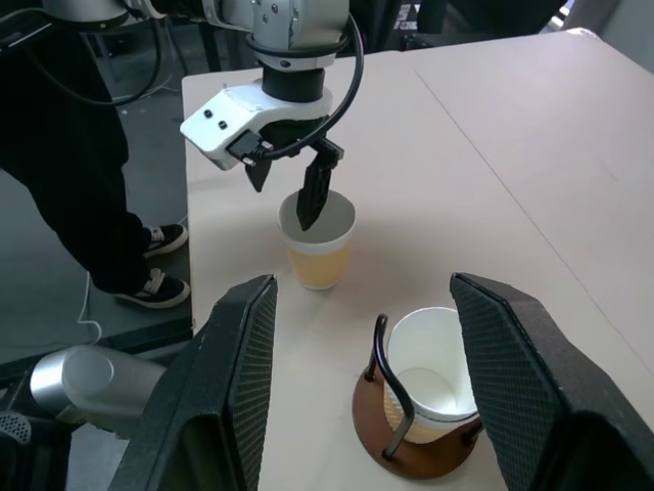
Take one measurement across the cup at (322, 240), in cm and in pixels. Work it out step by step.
Physical size: about 5.7 cm
Opposite edges: (283, 240), (348, 240)
Apparent size = 348 - 283 = 65 px
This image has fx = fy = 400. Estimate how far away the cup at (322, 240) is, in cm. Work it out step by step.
Distance from the camera = focal length * physical size / apparent size = 400 * 5.7 / 65 = 35.1 cm
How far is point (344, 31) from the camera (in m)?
0.295
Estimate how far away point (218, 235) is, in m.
0.448
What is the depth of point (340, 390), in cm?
34.5
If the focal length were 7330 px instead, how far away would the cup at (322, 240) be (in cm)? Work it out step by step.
Distance from the camera = focal length * physical size / apparent size = 7330 * 5.7 / 65 = 642.8 cm
